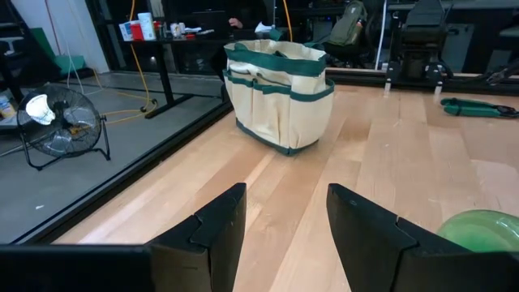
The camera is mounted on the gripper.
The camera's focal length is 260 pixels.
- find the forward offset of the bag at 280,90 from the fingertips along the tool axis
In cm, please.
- 26.7 centimetres or so.
